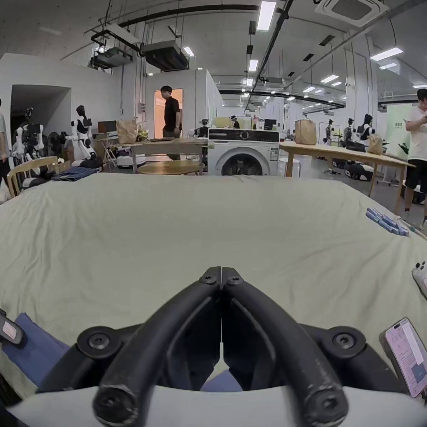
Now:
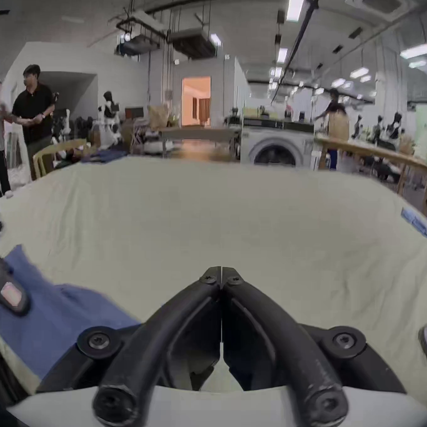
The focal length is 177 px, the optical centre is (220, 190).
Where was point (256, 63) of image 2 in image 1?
[228, 74]
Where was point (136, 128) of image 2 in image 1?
[108, 142]
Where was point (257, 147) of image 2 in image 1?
[224, 158]
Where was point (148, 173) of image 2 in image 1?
[114, 190]
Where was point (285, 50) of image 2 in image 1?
[256, 60]
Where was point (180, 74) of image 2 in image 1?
[153, 87]
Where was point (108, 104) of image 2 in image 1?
[80, 118]
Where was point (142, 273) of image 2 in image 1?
[100, 285]
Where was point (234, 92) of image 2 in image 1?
[206, 103]
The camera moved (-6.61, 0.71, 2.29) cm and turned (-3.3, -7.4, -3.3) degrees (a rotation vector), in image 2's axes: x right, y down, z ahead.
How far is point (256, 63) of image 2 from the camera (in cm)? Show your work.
In image 1: (228, 74)
Lens distortion: too large to triangulate
Estimated depth ~ 649.0 cm
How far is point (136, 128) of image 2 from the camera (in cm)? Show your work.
In image 1: (108, 142)
Lens distortion: too large to triangulate
Estimated depth ~ 412.9 cm
